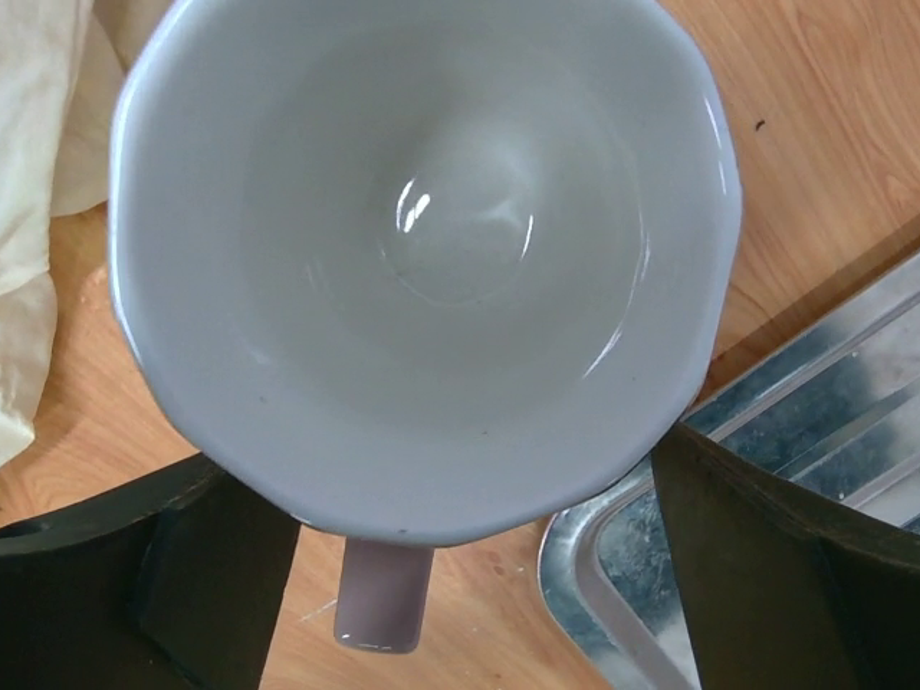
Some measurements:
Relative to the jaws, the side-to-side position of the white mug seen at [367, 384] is 0.015 meters to the left.
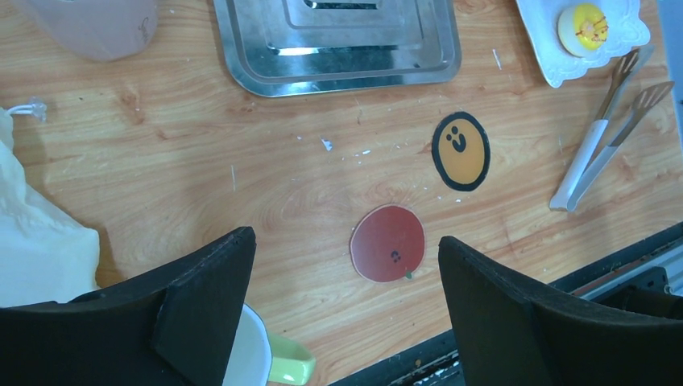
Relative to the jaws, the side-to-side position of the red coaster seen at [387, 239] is 0.040 meters to the right.
